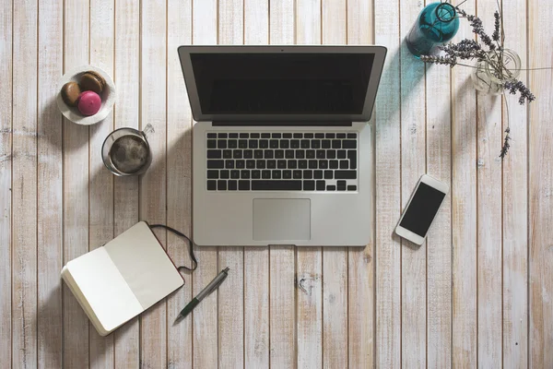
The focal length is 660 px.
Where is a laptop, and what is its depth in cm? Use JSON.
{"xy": [281, 144], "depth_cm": 117.8}
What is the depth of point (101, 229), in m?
1.206
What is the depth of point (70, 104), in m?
1.185
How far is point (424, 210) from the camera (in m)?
1.202
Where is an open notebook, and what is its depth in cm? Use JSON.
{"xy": [122, 278], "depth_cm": 118.4}
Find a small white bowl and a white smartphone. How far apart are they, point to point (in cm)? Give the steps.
Small white bowl: at (104, 96), depth ≈ 119.5 cm
White smartphone: at (421, 209), depth ≈ 120.1 cm
Gap in the image plane ≈ 61.2 cm
Depth gap = 120.1 - 119.5 = 0.6 cm
Distance = sqrt(gap in the image plane^2 + depth gap^2) = sqrt(61.2^2 + 0.6^2) = 61.2 cm
